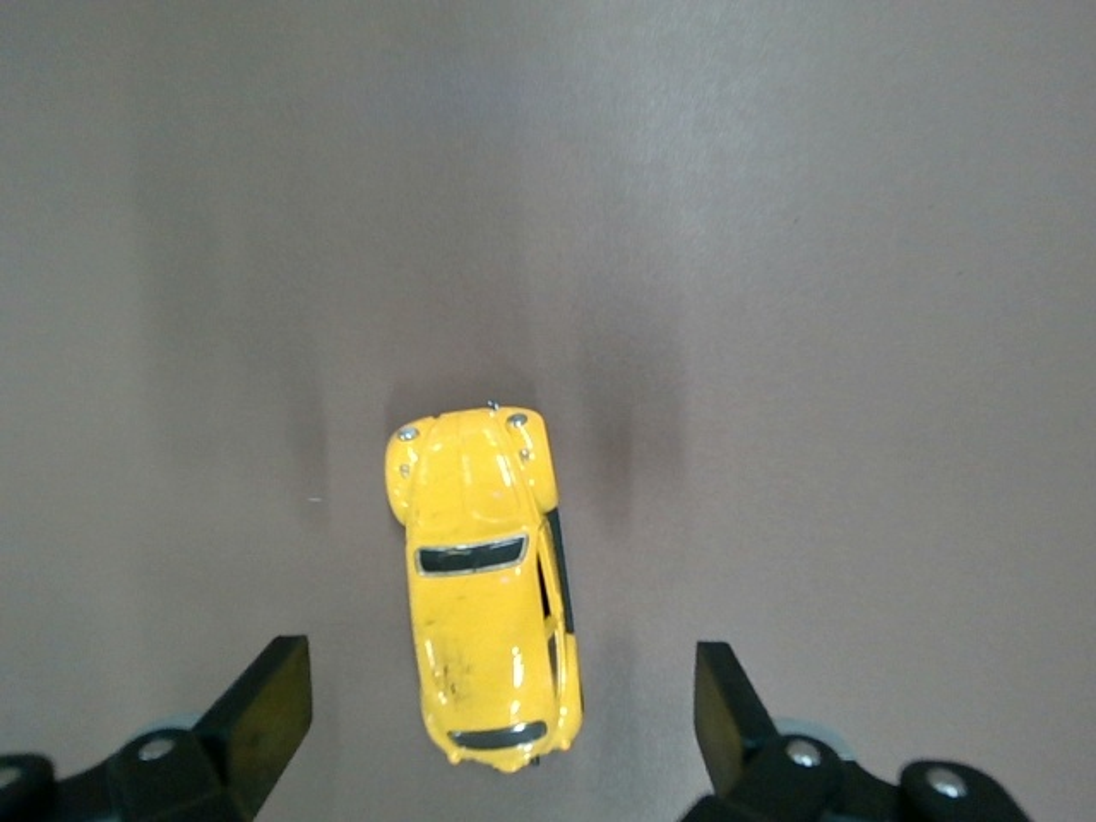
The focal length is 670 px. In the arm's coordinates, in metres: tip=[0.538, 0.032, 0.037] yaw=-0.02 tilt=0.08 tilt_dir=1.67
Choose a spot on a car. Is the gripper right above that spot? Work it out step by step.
Car: at (483, 579)
Spot straight below the gripper: (508, 654)
Error right in the picture: about -0.005 m
Error up in the picture: about 0.020 m
Picture right, in the arm's axes = (cos(yaw), sin(yaw)) = (cos(-0.02), sin(-0.02)) = (1.000, -0.020)
Picture up, in the arm's axes = (-sin(yaw), cos(yaw)) = (0.020, 1.000)
Move = error right * picture right + error up * picture up = -0.005 * (1.000, -0.020) + 0.020 * (0.020, 1.000) = (-0.005, 0.020) m
New position = tip + move = (0.538, 0.032) + (-0.005, 0.020) = (0.533, 0.052) m
Length of the move = sqrt((-0.005)^2 + 0.020^2) = 0.021 m
Lined up (within 0.02 m)? 0.021 >= 0.02, so no
